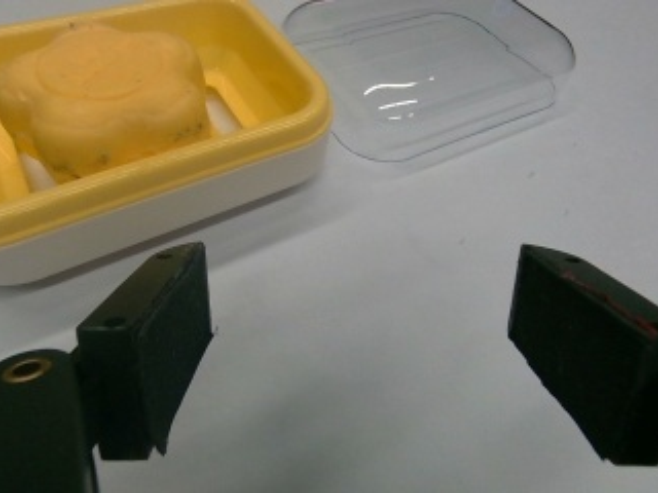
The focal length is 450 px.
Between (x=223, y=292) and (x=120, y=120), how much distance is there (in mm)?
60

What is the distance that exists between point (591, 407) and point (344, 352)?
2.96 inches

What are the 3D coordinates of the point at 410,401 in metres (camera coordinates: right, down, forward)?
(0.024, 0.046, 0.133)

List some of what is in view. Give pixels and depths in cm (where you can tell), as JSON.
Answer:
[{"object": "clear lid", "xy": [430, 62]}, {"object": "yellow soap dish", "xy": [101, 173], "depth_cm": 12.2}]

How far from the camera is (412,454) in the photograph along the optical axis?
124mm

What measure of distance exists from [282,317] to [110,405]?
0.263 ft

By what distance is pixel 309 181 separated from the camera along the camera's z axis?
178 mm

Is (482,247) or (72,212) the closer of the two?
(72,212)

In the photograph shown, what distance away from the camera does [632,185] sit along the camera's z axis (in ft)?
0.657

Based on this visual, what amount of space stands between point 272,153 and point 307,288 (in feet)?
0.151

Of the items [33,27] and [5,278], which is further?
[33,27]

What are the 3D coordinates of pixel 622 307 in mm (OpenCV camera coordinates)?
(47, 10, 72)

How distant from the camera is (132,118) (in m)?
0.127

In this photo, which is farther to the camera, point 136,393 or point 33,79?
point 33,79

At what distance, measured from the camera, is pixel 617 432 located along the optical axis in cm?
6.9

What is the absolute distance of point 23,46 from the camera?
157mm

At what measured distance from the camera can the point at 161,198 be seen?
0.131m

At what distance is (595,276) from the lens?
82mm
